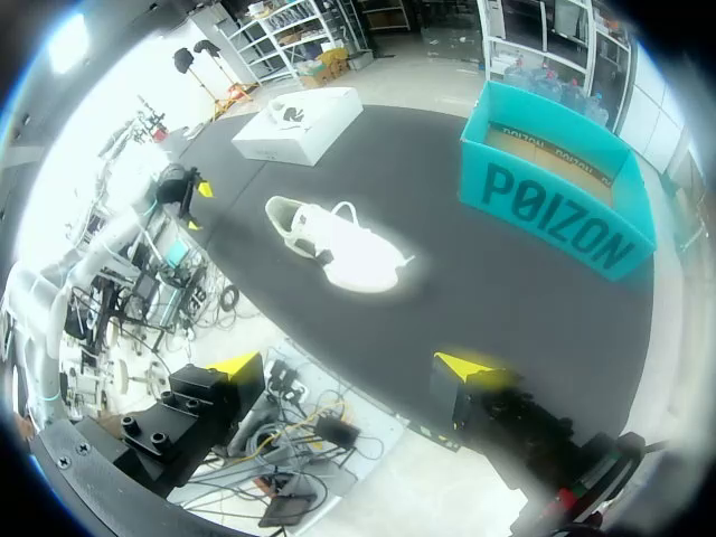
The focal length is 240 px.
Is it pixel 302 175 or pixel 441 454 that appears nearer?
pixel 302 175

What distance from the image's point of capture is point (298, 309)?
0.455 meters

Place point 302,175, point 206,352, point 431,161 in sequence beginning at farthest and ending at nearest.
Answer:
1. point 206,352
2. point 302,175
3. point 431,161

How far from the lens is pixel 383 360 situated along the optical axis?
0.368m

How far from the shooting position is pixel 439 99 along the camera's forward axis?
171.9cm

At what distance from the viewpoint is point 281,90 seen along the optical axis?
297.6 centimetres

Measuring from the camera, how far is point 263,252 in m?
0.542

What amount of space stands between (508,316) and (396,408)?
0.239m

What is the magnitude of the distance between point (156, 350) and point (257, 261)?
2234mm

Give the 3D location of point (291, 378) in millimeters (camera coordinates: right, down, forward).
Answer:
(-288, 525, 1043)

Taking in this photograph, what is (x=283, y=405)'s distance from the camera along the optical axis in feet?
3.330

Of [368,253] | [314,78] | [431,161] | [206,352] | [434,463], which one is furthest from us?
[314,78]

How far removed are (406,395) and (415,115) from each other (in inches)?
27.50

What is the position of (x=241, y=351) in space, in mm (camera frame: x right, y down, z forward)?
(-713, 526, 1360)

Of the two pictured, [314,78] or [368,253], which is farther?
[314,78]

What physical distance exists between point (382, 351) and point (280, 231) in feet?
0.955

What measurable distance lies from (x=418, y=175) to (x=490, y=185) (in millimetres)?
184

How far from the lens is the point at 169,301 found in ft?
5.121

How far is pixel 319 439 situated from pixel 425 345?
2.965ft

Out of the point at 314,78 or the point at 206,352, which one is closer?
the point at 206,352

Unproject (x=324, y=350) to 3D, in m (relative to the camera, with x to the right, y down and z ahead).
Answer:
(-0.046, 0.143, 0.407)

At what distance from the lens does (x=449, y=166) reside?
0.464 meters

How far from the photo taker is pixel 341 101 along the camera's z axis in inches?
22.24
